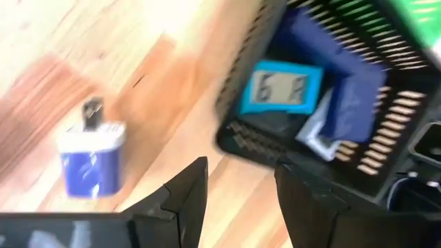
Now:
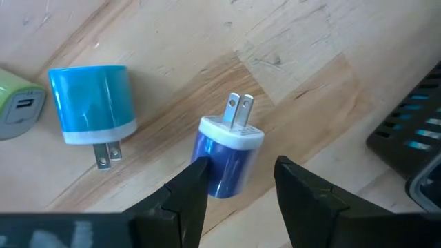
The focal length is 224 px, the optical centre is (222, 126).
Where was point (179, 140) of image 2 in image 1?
[24, 157]
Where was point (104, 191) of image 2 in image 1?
out of view
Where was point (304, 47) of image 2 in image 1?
[123, 34]
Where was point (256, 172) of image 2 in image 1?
[124, 163]
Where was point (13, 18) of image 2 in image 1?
out of view
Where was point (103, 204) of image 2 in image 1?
out of view
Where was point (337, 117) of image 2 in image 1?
[183, 92]
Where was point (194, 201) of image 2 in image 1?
on the gripper
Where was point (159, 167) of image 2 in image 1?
[12, 191]
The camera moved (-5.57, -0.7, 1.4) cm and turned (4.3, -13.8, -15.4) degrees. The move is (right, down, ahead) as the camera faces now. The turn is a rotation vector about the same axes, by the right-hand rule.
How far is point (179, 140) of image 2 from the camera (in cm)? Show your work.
Same point in image 1: (24, 157)
Lens distortion: small
Corrected for the turn = (24, 157) rotated by (-4.3, 13.8, 15.4) degrees = (101, 129)
Disparity in x = 101 - 179 = -78 px
Pixels from centre = 101 - 222 = -121 px
Depth = (focal length * move right - pixels from centre * move ahead) / disparity = (224 * (-5.57) - (-121) * 1.4) / (-78) = (-1247.68 - (-169.4)) / (-78) = -1078.28 / (-78) = 13.8 cm
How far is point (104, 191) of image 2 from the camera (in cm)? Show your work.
Same point in image 1: out of view, so can't triangulate
Estimated depth: about 13.8 cm
